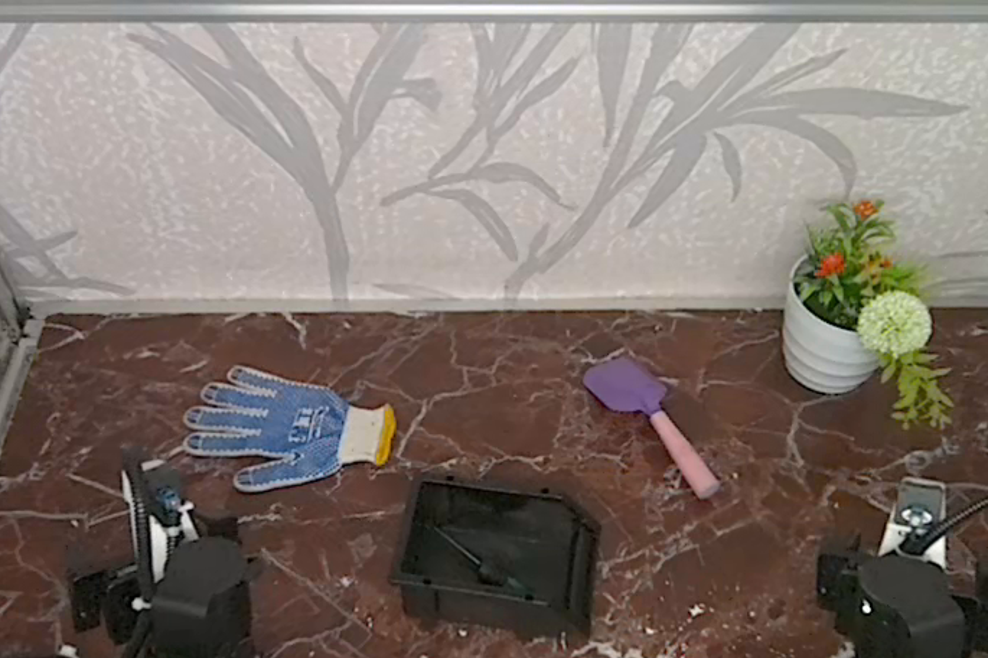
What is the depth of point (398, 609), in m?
0.981
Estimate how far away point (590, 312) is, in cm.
125.5
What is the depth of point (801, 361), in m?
1.124
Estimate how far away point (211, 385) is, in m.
1.161
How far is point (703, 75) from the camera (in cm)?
105.7
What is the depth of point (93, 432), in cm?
113.1
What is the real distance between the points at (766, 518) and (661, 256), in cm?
34.3
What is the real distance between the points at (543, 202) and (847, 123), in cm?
32.6
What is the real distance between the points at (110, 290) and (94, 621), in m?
0.530
